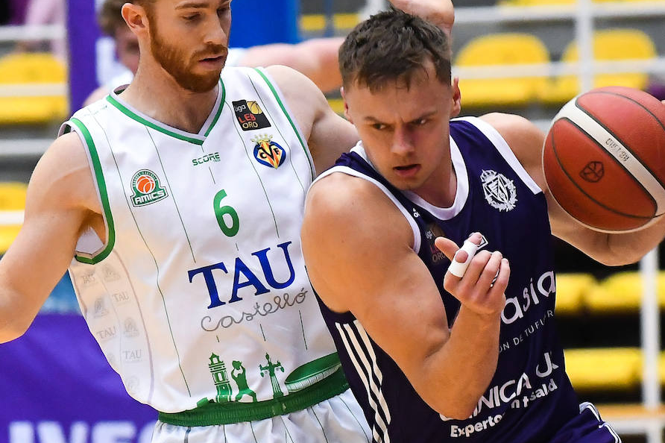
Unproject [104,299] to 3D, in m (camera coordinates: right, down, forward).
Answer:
(-0.55, 0.19, 6.41)

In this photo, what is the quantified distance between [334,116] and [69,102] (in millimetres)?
4734

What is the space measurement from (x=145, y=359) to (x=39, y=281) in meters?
0.42

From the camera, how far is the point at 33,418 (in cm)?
1060

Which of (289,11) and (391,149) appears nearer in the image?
(391,149)

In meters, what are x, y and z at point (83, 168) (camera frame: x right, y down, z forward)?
(-0.58, -0.12, 6.16)

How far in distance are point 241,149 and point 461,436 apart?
37.5 inches

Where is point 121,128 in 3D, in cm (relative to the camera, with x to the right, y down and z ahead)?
(-50, -22, 632)

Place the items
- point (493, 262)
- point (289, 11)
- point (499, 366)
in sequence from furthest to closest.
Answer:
point (289, 11) > point (499, 366) > point (493, 262)

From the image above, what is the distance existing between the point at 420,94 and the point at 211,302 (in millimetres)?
937

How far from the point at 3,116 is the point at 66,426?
9295 millimetres

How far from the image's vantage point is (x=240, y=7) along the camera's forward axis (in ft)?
40.6

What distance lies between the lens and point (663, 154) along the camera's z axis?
249 inches

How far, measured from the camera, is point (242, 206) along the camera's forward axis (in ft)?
20.6

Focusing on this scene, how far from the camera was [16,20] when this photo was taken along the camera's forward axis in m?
22.1

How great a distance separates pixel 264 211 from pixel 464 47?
567 inches

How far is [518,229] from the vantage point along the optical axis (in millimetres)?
6055

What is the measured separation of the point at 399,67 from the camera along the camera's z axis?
5542 mm

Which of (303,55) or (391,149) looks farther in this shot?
(303,55)

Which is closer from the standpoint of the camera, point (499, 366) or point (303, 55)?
point (499, 366)

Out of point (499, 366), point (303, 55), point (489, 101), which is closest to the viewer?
point (499, 366)

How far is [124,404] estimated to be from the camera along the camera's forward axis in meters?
10.4

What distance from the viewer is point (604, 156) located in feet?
20.8
